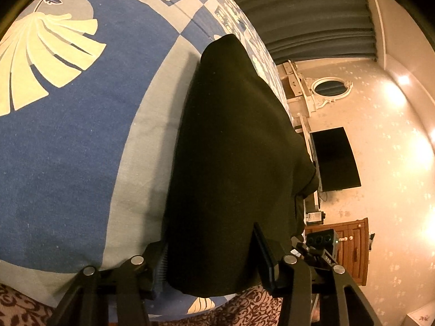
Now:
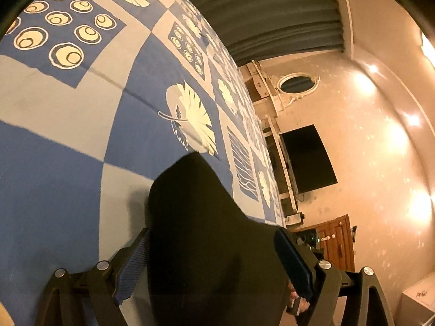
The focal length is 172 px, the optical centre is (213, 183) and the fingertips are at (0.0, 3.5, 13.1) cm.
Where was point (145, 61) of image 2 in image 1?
[201, 16]
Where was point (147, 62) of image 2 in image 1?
[202, 17]
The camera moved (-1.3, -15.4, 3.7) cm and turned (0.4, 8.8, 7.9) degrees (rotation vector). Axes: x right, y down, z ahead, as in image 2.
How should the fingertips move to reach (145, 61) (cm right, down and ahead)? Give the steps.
Same point in image 1: (201, 16)
Lens distortion: too large to triangulate
Estimated depth ~ 16.2 cm
Right of the camera ~ -8.6 cm
Down from the camera ~ -15.3 cm
From the fingertips = (right, down, depth) - fingertips = (-8.6, -15.3, 16.2) - (0.0, 3.5, 13.1) = (-8.6, -18.8, 3.1) cm
Between the fingers? no
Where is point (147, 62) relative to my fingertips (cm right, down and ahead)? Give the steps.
Same point in image 1: (202, 17)
Lens distortion: too large to triangulate
Estimated depth ~ 16.7 cm
Right of the camera ~ -8.5 cm
Down from the camera ~ -15.6 cm
From the fingertips = (right, down, depth) - fingertips = (-8.5, -15.6, 16.7) - (0.0, 3.5, 13.1) = (-8.5, -19.1, 3.6) cm
Between the fingers? no
